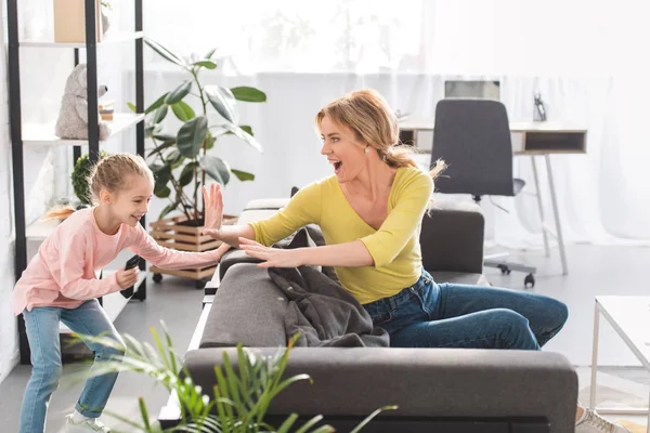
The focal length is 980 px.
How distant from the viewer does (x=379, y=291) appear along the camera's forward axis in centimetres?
253

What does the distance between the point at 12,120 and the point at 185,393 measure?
2132 millimetres

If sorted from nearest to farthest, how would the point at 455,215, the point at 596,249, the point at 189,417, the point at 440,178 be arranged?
the point at 189,417
the point at 455,215
the point at 440,178
the point at 596,249

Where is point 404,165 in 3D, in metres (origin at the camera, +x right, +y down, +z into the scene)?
(0.21, -0.14, 2.64)

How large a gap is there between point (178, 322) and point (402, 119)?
69.1 inches

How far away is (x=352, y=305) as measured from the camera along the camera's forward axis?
2.34 metres

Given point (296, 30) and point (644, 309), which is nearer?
point (644, 309)

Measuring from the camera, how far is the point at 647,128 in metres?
5.66

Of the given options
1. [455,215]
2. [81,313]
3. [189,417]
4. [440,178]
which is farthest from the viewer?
[440,178]

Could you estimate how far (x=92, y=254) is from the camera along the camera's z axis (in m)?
2.65

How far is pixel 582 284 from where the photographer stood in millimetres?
4770

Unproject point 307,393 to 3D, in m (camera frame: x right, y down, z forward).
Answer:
(-0.03, 0.33, 1.85)

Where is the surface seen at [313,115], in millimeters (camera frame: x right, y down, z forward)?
(-65, -578, 5598)

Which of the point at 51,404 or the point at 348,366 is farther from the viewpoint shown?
the point at 51,404

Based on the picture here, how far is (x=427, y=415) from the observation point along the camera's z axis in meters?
1.87

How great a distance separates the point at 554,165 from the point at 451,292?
318cm

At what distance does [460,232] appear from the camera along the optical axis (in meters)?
3.35

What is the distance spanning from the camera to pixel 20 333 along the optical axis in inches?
138

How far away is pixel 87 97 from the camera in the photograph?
3.40m

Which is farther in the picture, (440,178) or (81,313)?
(440,178)

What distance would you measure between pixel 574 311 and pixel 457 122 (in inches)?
39.8

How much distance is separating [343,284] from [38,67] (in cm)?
176

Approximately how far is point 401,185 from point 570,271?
2705 mm
